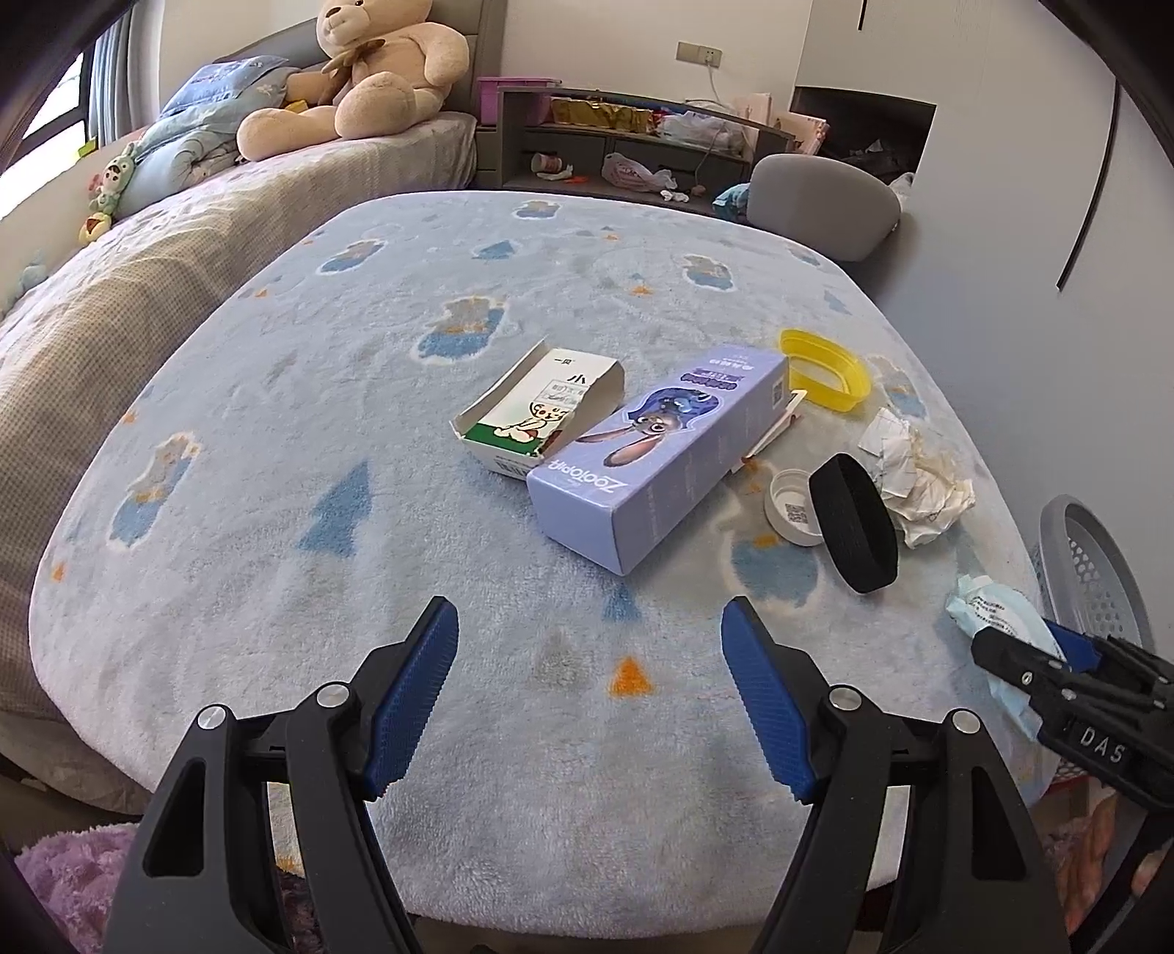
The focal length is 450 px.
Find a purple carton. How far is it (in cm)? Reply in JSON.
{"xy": [661, 448], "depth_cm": 16.3}
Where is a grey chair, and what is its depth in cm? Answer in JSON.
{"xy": [822, 206], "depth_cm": 68.6}
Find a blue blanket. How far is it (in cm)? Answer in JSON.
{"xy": [367, 368], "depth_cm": 24.2}
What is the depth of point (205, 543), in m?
0.156
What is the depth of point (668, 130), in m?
1.160
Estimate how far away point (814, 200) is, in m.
0.679
